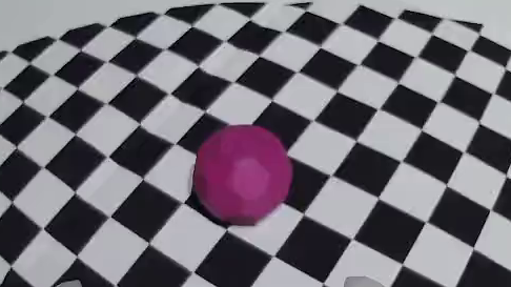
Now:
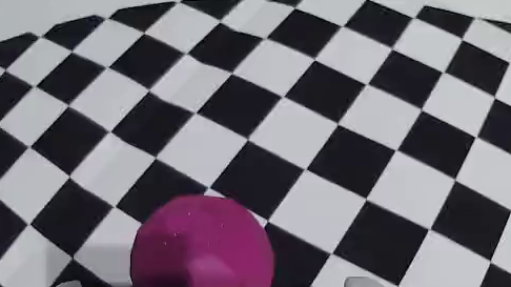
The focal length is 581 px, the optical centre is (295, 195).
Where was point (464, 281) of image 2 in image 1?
[426, 196]
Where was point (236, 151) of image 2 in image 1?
[263, 108]
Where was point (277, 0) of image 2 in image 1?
[292, 5]
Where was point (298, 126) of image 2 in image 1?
[307, 92]
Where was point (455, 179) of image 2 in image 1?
[421, 129]
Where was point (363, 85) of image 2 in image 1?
[355, 65]
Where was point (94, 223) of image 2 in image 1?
[158, 155]
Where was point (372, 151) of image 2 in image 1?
[361, 110]
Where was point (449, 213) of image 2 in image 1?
[416, 152]
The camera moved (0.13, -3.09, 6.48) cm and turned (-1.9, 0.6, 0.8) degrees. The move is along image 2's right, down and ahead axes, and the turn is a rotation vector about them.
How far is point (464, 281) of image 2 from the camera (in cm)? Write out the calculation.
Match in image 1: (426, 196)
Lens distortion: too large to triangulate
Depth: about 15.0 cm
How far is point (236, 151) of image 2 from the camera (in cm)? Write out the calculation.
Match in image 1: (263, 108)
Lens distortion: small
With the camera's turn undone = (263, 108) rotated by (1.9, -0.6, -0.8) degrees = (255, 89)
Parallax in y = 89 - 151 = -62 px
Pixels from centre = 89 - 195 = -106 px
Depth = (focal length * move down - pixels from centre * move ahead) / parallax = (581 * (-3.09) - (-106) * 6.48) / (-62) = (-1795.29 - (-686.88)) / (-62) = -1108.41 / (-62) = 17.9 cm
